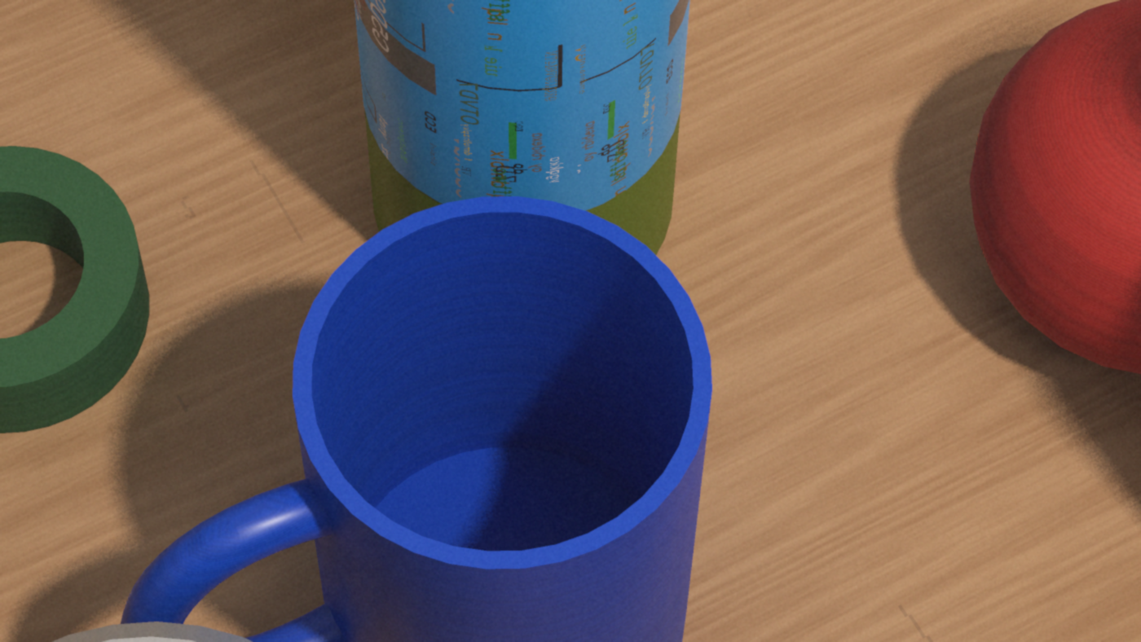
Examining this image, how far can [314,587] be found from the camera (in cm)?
56.1

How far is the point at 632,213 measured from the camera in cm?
56.7

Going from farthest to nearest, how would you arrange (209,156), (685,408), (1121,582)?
(209,156) > (1121,582) > (685,408)

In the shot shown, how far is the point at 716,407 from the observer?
58.0cm

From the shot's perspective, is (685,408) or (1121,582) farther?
(1121,582)

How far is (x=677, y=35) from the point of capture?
53.1 centimetres

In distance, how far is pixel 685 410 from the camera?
0.499 metres

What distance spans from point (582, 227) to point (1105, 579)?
137 mm

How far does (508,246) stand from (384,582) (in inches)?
2.42

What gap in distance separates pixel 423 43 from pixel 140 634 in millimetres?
122

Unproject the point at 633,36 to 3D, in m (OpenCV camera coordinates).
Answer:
(0.011, -0.048, 0.511)

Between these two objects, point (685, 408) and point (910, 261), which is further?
point (910, 261)

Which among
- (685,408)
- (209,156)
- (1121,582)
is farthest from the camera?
(209,156)

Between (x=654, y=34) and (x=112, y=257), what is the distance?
12.1 cm

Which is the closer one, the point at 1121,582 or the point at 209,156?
the point at 1121,582

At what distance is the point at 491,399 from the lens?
55.3 centimetres

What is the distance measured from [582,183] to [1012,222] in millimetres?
79

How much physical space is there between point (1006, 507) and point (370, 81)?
0.145m

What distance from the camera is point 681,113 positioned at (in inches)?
24.08

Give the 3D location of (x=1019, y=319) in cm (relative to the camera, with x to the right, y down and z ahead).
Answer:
(8.8, 0.0, 59.0)

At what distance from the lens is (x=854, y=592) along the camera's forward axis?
0.562 m

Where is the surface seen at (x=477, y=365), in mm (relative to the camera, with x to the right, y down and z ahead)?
(-17, 8, 541)

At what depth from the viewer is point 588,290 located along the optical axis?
510mm
